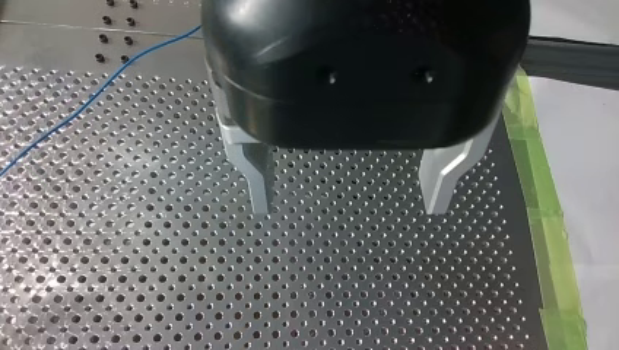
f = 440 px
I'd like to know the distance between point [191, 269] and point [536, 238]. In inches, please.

16.6 in.

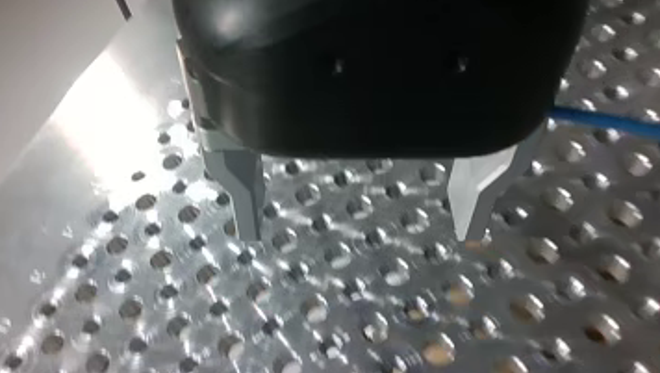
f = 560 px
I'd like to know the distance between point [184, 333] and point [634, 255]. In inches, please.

5.5 in.

